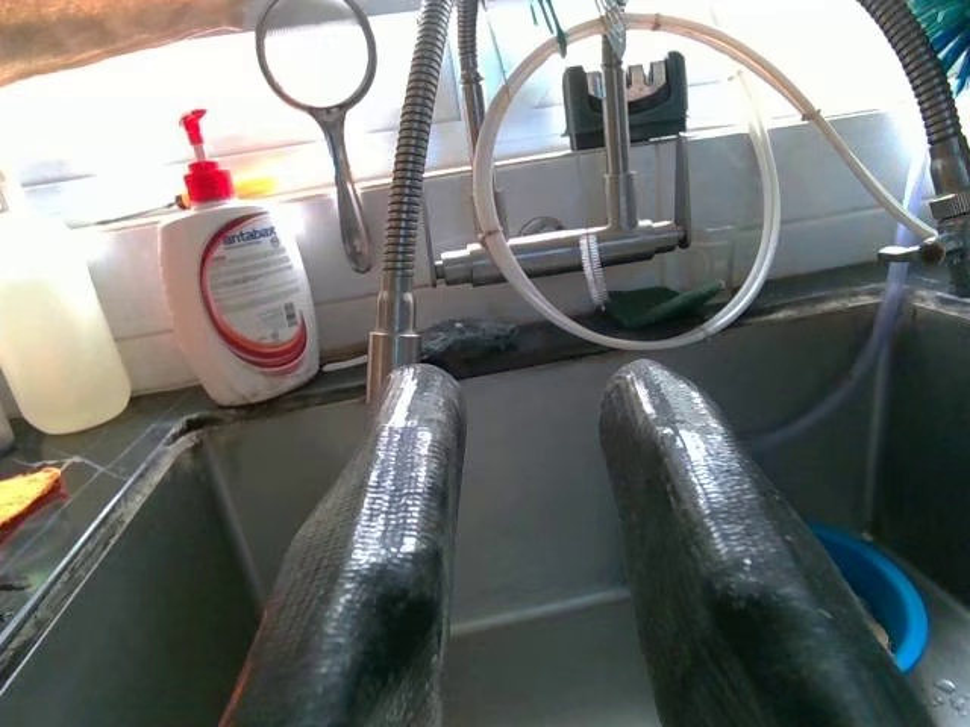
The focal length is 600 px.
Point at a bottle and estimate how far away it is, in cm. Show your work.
Location: (234, 276)
Opposite edges: (193, 110), (263, 400)
Size in the image = sqrt((263 - 193)^2 + (400 - 110)^2) = 298 px
True size: about 19.5 cm
Distance from the camera = focal length * true size / size in the image = 600 * 19.5 / 298 = 39.3 cm
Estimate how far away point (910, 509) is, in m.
0.475
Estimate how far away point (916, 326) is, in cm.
44.1
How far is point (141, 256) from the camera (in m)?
0.442
